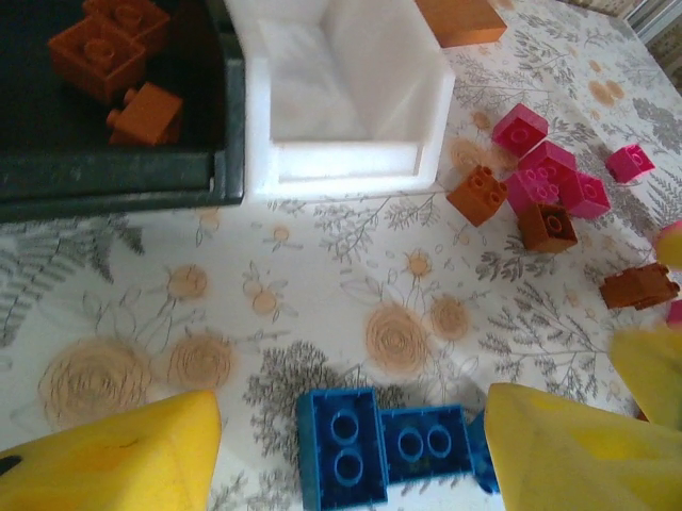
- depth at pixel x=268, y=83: 18 centimetres.
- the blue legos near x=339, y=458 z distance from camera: 18 centimetres.
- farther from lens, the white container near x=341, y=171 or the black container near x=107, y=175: The white container.
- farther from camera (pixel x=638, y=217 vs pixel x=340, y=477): Pixel x=638, y=217.
